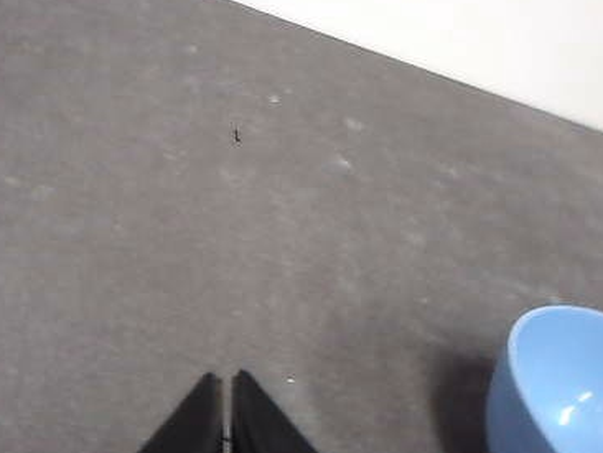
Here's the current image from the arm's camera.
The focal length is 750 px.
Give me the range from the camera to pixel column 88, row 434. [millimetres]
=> 249 millimetres.
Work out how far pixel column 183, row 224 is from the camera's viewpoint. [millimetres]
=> 370 millimetres.
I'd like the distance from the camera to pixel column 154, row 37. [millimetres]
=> 557 millimetres.
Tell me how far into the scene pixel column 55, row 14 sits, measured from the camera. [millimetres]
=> 518 millimetres.
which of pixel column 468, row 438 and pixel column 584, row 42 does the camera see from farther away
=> Pixel column 584, row 42.
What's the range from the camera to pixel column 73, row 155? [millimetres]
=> 382 millimetres.
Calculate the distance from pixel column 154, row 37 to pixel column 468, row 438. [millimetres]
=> 374 millimetres.
